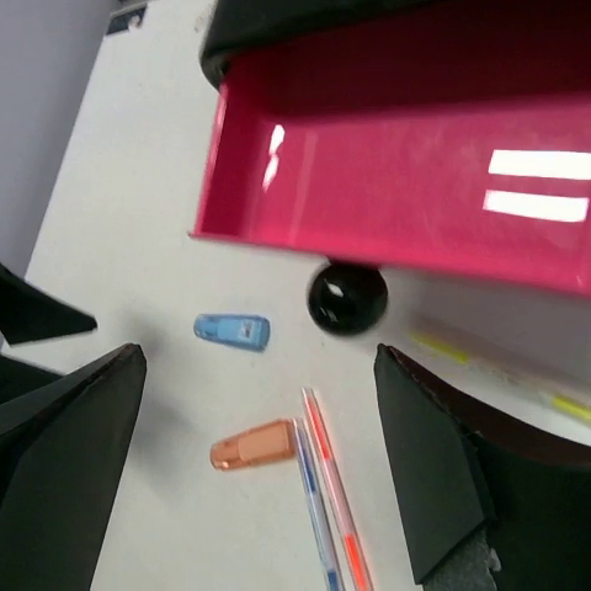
Give the lateral move that would center the gripper on the orange pen at [344, 520].
Just about 4.8 centimetres right.
How far forward along the tool axis does the orange pen at [344, 520] sit relative to the gripper's fingertips?
Estimated 0.6 centimetres.
Estimate the distance between the camera and the light-blue pen at [324, 538].
Somewhere near 31.9 centimetres.
What's the sideways correction so the jaws line up with the light-blue pen at [324, 538]?
Roughly 3.6 centimetres right.
